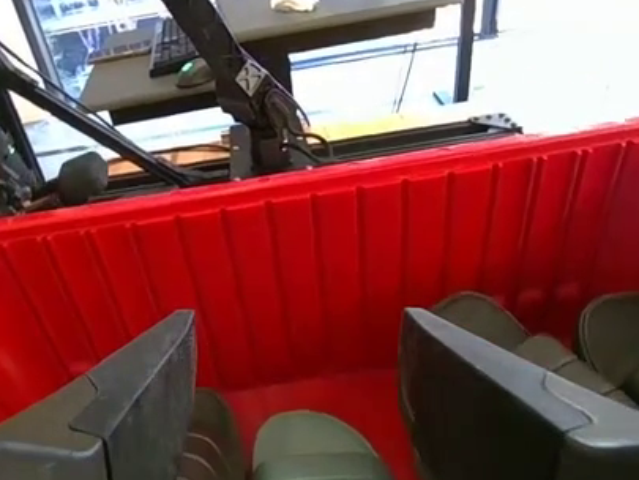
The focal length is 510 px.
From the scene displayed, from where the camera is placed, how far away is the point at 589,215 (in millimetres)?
414

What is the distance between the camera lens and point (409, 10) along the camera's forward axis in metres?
1.007

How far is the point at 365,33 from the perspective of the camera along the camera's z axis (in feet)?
3.359

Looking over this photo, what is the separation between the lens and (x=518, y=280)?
43.8cm

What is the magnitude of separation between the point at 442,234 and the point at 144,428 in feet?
1.159

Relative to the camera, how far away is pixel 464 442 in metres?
0.082

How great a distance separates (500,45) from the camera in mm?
3471

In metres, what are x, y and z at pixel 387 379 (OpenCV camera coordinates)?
(0.059, 0.125, 0.464)

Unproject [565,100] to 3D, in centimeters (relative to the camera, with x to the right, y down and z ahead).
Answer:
(125.7, -72.1, 279.3)

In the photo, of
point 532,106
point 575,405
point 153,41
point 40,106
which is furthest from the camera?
point 532,106

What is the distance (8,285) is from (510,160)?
37.1 cm

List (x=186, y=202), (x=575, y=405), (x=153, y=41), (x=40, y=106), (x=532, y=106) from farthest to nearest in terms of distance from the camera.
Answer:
(x=532, y=106)
(x=153, y=41)
(x=40, y=106)
(x=186, y=202)
(x=575, y=405)

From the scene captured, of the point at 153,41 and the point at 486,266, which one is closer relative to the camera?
the point at 486,266

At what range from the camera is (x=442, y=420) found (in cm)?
8.9

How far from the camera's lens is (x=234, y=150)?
0.772m

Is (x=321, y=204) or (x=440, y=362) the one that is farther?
(x=321, y=204)

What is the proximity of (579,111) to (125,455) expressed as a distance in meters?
3.010

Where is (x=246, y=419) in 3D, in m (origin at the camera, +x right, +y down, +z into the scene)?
(-0.064, 0.155, 0.434)

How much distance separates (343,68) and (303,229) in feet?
9.954

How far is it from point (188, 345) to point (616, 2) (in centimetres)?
417.4

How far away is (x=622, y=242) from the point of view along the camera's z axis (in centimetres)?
41.9

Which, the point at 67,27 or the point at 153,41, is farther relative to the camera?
the point at 67,27

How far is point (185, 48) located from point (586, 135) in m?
0.914
